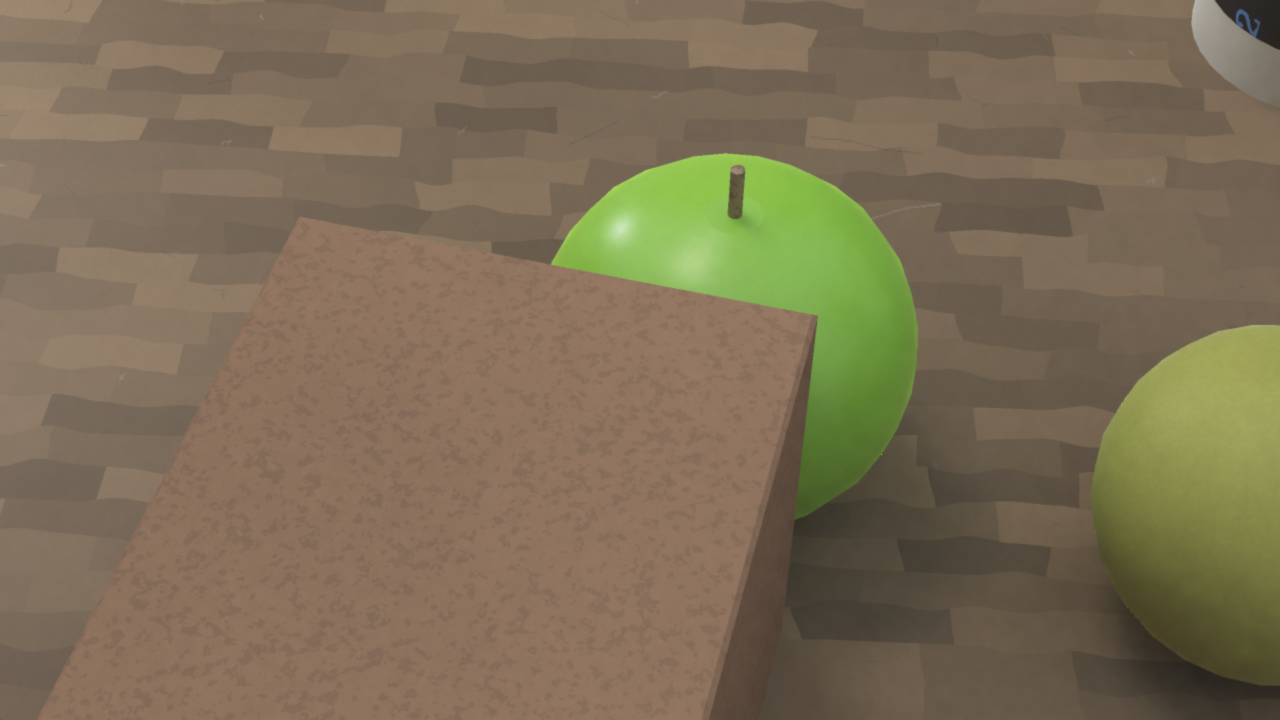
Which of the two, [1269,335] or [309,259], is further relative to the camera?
[1269,335]

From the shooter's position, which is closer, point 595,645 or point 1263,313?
point 595,645

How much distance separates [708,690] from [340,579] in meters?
0.05

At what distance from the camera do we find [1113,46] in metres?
0.50

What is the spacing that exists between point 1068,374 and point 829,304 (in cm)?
8.8

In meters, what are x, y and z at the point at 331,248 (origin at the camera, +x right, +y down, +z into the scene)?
(-0.048, -0.017, 0.335)

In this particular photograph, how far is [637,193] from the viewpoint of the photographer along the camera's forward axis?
378 millimetres

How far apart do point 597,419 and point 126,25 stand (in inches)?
9.25

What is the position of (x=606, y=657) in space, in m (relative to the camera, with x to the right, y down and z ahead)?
(-0.004, 0.039, 0.284)

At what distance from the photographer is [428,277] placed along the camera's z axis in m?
0.33

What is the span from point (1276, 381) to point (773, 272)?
0.08 meters

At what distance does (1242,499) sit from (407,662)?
0.14 m

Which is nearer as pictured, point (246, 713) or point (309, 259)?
point (246, 713)

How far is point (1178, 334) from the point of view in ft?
1.44

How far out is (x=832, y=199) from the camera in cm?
37.8

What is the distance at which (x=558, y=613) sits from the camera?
0.29 m

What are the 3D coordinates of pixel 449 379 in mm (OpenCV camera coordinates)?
(-28, 3, 317)

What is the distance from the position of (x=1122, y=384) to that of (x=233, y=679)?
0.21m

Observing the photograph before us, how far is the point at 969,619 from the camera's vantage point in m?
0.39

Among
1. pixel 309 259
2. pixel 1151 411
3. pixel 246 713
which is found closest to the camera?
pixel 246 713

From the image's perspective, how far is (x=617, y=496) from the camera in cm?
30.2

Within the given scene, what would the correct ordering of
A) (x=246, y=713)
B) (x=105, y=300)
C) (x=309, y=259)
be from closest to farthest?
(x=246, y=713) < (x=309, y=259) < (x=105, y=300)

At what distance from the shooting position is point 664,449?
0.31 m
